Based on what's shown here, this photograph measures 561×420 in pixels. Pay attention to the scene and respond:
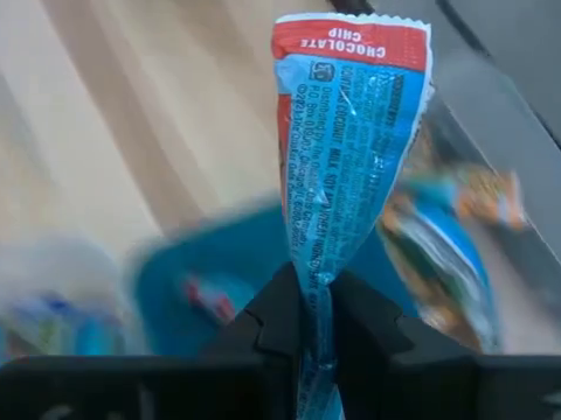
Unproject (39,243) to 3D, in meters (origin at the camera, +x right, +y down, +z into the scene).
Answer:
(-0.145, 0.020, 0.224)

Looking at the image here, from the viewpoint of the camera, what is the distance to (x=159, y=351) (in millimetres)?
215

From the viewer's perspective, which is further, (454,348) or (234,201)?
(234,201)

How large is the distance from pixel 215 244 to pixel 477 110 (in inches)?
8.78

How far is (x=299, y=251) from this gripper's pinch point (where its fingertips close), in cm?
2.3

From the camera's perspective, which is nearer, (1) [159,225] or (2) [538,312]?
(1) [159,225]

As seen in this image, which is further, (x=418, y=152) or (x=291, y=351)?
(x=418, y=152)

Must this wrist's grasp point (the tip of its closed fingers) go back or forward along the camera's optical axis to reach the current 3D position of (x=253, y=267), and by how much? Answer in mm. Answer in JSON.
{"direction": "forward", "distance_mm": 145}

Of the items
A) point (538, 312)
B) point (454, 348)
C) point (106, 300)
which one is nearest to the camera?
point (454, 348)

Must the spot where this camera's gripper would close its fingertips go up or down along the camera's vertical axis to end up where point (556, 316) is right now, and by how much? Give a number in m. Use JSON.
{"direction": "down", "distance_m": 0.059}

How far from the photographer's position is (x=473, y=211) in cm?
26.1

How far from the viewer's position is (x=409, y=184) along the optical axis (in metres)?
0.256

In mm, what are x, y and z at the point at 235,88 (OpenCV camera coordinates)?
(-35, -95, 297)

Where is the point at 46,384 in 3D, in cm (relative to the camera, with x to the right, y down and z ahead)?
(-2.2, 1.7, 3.5)

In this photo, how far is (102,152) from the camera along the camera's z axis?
252mm

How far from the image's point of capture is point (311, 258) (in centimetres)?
8.8

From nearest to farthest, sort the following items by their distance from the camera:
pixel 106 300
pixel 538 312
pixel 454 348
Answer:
1. pixel 454 348
2. pixel 106 300
3. pixel 538 312

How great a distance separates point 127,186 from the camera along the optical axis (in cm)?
24.9

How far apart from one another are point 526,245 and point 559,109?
1.951 m

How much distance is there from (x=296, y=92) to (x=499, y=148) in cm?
25.9

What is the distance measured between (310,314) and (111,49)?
280 mm

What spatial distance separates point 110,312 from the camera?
212 mm

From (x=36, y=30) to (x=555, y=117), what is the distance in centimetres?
211.6

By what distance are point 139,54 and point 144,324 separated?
0.661 feet

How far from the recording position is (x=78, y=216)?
23.5cm

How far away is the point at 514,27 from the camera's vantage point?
1941 mm

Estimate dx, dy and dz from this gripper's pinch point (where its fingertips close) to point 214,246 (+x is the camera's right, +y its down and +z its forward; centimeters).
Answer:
(-4.9, 0.4, 12.3)
